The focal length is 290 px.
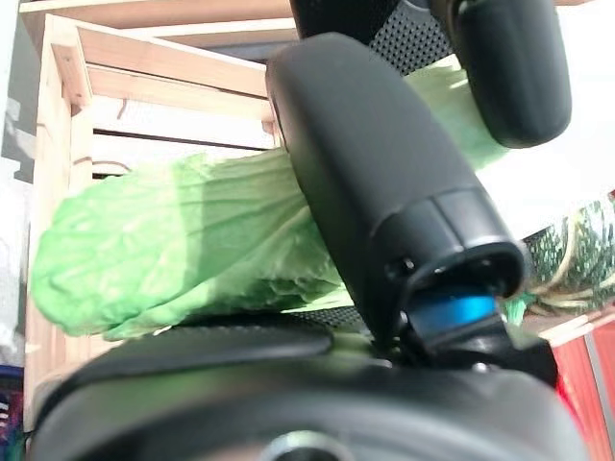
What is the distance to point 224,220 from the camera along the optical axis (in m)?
0.091

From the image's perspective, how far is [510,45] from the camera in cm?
7.3

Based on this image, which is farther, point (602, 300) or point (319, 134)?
point (602, 300)

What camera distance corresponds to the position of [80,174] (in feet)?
1.324

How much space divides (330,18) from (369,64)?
104 mm

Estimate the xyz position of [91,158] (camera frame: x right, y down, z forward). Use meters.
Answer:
(-0.318, -0.096, 0.433)

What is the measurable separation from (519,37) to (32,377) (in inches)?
15.64

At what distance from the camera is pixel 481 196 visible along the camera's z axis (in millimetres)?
55

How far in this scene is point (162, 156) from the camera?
481mm

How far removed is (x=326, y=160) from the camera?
2.58 inches

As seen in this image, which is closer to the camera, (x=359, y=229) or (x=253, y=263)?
(x=359, y=229)

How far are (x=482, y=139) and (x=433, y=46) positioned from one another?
0.303 ft

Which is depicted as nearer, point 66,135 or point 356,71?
point 356,71

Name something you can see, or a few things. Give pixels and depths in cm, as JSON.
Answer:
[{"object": "cabbage", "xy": [182, 239], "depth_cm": 8.9}]

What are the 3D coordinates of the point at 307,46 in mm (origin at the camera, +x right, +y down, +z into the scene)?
(1, -47, 77)

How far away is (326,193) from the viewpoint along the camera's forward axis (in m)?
0.067

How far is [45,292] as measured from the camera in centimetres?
7.8

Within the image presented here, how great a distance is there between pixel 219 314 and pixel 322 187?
50mm
